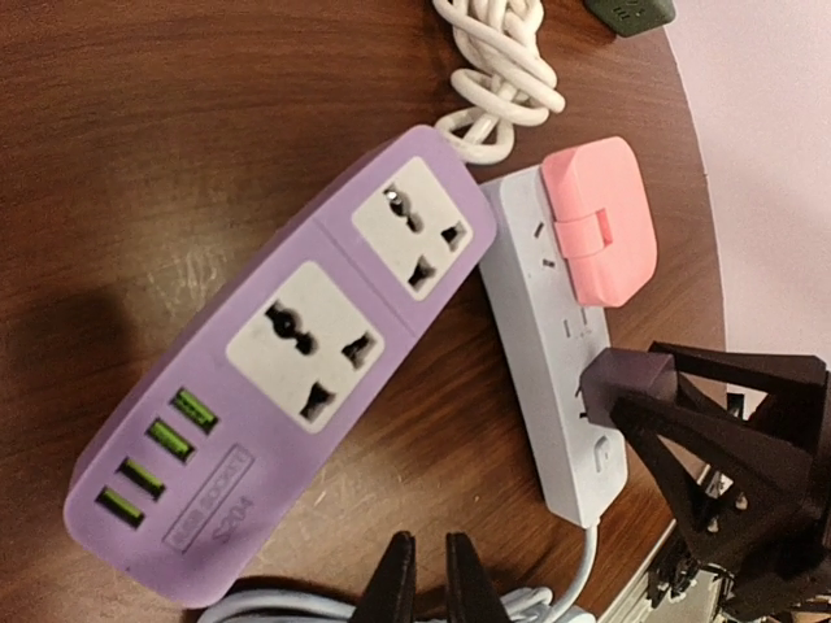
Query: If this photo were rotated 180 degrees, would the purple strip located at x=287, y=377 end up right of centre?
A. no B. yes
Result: B
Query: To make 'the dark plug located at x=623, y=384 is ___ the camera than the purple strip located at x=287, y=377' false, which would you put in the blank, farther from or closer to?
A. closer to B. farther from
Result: A
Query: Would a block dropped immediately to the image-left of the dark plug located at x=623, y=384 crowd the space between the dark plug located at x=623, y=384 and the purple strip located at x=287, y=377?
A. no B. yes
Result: B
